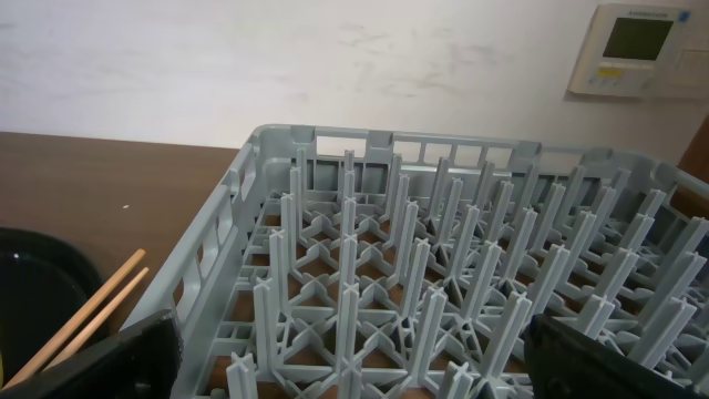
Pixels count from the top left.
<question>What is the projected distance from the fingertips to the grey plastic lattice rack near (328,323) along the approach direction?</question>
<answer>148 mm</answer>
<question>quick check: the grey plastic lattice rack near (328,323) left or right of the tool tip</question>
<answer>left</answer>
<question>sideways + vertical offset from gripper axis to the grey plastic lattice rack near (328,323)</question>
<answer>left: 19 mm; down: 138 mm</answer>
